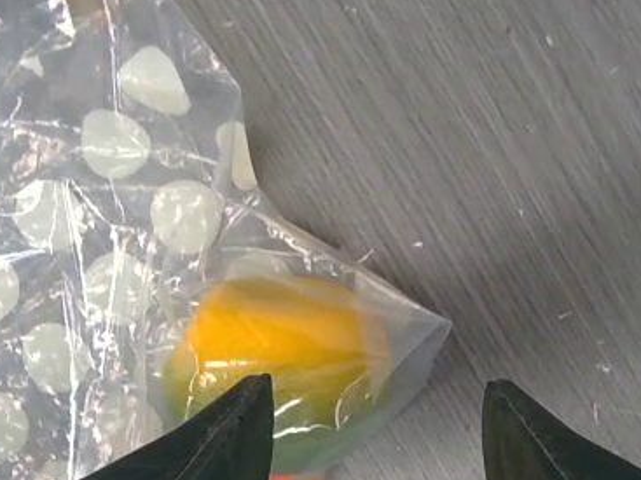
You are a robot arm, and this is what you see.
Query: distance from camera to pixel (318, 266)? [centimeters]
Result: Approximately 27.2 cm.
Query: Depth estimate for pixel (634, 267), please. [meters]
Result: Approximately 0.254 m.
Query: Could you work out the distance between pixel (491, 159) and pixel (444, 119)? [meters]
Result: Approximately 0.024 m.
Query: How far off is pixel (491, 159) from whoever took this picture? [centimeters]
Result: Approximately 26.4 cm.
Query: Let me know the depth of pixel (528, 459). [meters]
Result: Approximately 0.096 m.
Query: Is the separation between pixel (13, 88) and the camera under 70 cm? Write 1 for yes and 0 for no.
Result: 1
